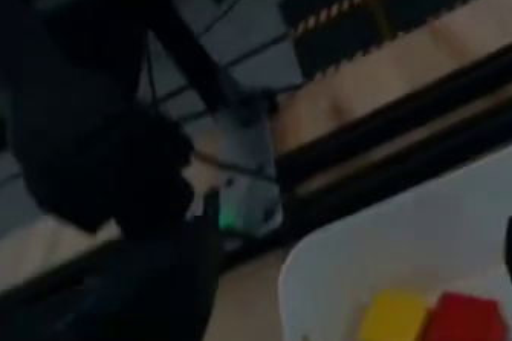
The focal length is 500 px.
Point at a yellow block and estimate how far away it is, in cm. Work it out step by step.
Pixel: (393, 324)
Opposite edges: (362, 323), (422, 332)
Size in the image = sqrt((422 - 362)^2 + (332 - 323)^2) = 61 px
Physical size ≈ 3.1 cm
Distance = focal length * physical size / size in the image = 500 * 3.1 / 61 = 25.4 cm
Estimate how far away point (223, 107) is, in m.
0.495
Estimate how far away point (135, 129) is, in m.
0.315
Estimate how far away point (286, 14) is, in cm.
257.5
